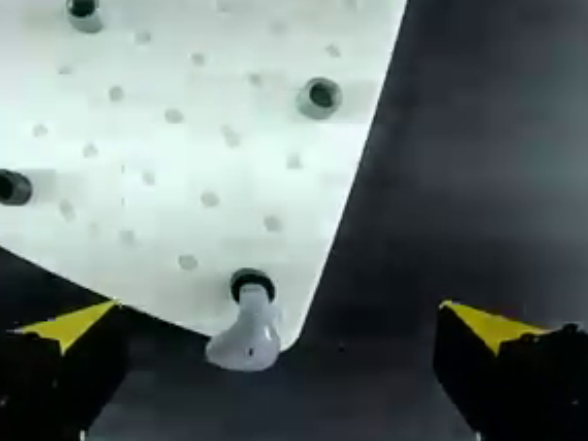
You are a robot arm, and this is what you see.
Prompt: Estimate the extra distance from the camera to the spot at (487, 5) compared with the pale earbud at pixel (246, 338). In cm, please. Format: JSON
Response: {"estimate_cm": 5.7}

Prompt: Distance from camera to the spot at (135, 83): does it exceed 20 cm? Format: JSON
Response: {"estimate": false}

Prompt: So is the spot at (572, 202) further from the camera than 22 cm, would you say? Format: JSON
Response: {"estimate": false}

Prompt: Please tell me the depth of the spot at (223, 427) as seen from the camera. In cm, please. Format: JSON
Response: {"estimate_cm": 13.8}

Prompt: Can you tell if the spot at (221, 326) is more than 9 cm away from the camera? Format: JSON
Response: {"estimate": true}

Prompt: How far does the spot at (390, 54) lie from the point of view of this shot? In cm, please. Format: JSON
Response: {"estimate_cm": 14.2}

